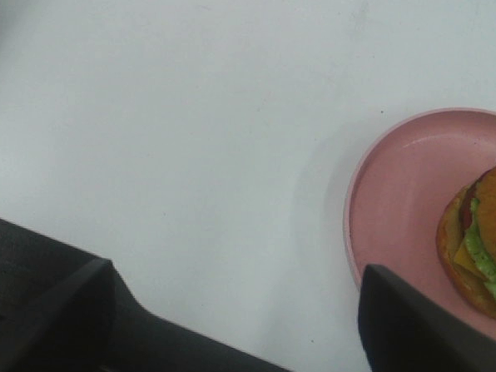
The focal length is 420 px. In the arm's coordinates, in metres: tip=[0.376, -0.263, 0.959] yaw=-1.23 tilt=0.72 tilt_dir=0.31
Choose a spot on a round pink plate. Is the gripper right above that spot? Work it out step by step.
Round pink plate: at (391, 190)
Spot straight below the gripper: (227, 320)
Offset right in the image ≈ 0.132 m
Offset up in the image ≈ 0.101 m
Image right, in the arm's axes = (cos(yaw), sin(yaw)) = (cos(-1.23), sin(-1.23)) = (0.334, -0.942)
Image up, in the arm's axes = (-sin(yaw), cos(yaw)) = (0.942, 0.334)
Move = offset right · image right + offset up · image up = 0.132 · (0.334, -0.942) + 0.101 · (0.942, 0.334) = (0.139, -0.091) m
Target = tip + move = (0.376, -0.263) + (0.139, -0.091) = (0.515, -0.354) m
Length of the move = √(0.139² + (-0.091)²) = 0.166 m
Lined up (within 0.02 m)? 0.166 ≥ 0.02, so no
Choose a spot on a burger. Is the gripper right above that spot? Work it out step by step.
Burger: at (484, 241)
Spot straight below the gripper: (227, 320)
Offset right in the image ≈ 0.162 m
Offset up in the image ≈ 0.046 m
Image right, in the arm's axes = (cos(yaw), sin(yaw)) = (cos(-1.23), sin(-1.23)) = (0.334, -0.942)
Image up, in the arm's axes = (-sin(yaw), cos(yaw)) = (0.942, 0.334)
Move = offset right · image right + offset up · image up = 0.162 · (0.334, -0.942) + 0.046 · (0.942, 0.334) = (0.097, -0.137) m
Target = tip + move = (0.376, -0.263) + (0.097, -0.137) = (0.473, -0.400) m
Length of the move = √(0.097² + (-0.137)²) = 0.168 m
Lined up (within 0.02 m)? 0.168 ≥ 0.02, so no
